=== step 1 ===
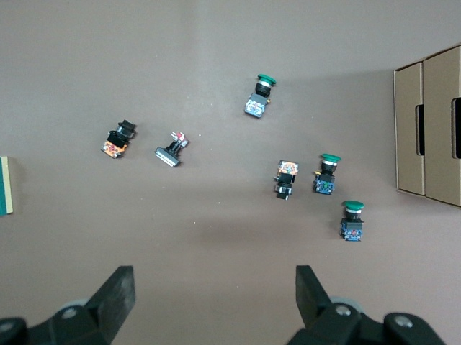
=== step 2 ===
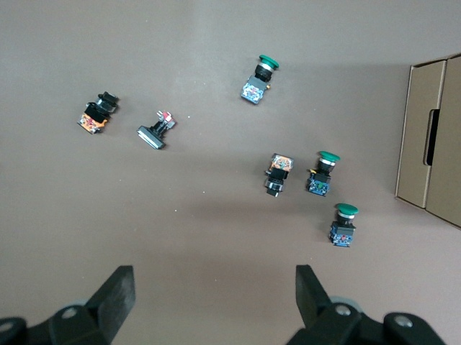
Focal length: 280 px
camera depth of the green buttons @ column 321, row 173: 513 millimeters
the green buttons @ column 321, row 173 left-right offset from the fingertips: 179 millimeters to the right
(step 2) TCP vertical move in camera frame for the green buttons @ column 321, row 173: up
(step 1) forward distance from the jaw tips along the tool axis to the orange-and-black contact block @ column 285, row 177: 395 millimeters
